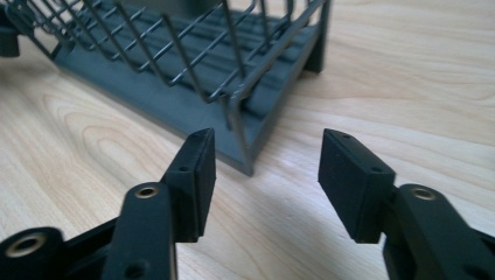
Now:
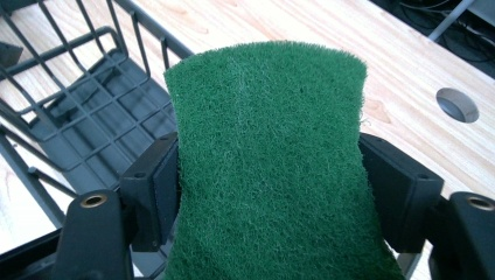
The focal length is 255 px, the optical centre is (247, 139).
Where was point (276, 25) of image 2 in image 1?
out of view
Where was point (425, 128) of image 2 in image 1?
out of view
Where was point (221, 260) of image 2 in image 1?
out of view
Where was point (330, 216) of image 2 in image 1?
out of view
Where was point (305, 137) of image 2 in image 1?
out of view
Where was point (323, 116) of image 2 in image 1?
out of view
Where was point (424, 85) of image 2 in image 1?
out of view
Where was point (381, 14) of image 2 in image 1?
out of view
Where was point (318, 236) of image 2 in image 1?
out of view
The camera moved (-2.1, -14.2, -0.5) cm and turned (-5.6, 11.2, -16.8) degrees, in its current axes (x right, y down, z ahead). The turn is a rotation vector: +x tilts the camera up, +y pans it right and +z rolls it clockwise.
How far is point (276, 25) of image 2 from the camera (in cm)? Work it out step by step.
Match in image 1: out of view, so can't triangulate
Estimated depth ≈ 31.3 cm
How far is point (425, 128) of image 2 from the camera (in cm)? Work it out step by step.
Match in image 1: out of view, so can't triangulate
Estimated depth ≈ 26.8 cm
